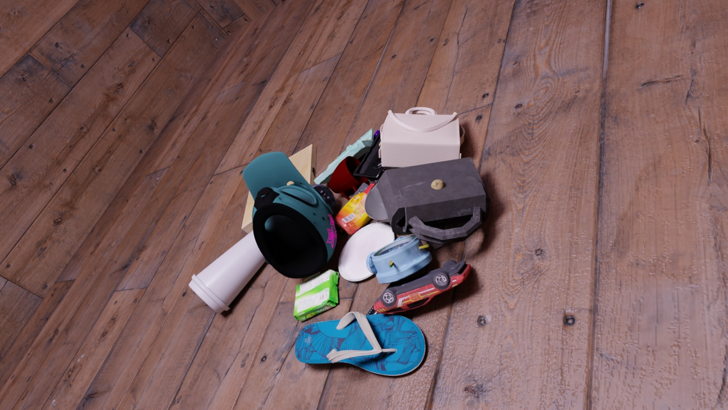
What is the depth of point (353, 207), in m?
1.241
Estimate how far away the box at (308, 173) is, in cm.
161.3
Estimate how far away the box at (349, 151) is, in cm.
145.4
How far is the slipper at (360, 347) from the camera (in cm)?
98.6
